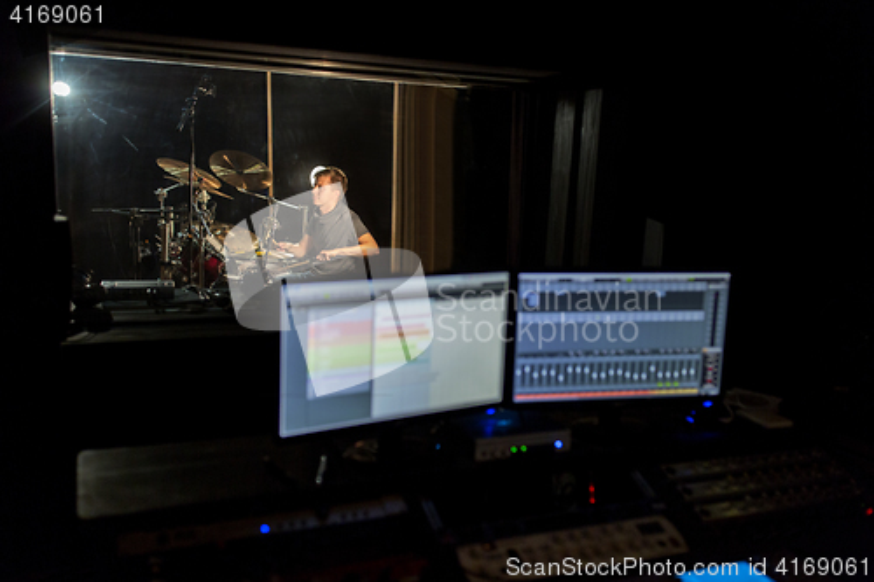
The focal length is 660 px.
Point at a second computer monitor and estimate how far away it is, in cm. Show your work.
Position in the image: (619, 336)
Endpoints: (514, 343), (724, 327)
Apparent span = √((724 - 514)² + (343 - 327)²) = 211 px
True span ≈ 54.9 cm
Distance = focal length × true span / apparent span = 660 × 54.9 / 211 = 171.7 cm
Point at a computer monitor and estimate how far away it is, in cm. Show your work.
Position in the image: (390, 348)
Endpoints: (280, 371), (506, 325)
Apparent span = √((506 - 280)² + (371 - 325)²) = 231 px
True span ≈ 54.4 cm
Distance = focal length × true span / apparent span = 660 × 54.4 / 231 = 155.4 cm
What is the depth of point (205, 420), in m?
1.938
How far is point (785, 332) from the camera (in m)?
2.093
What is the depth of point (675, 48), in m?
2.155
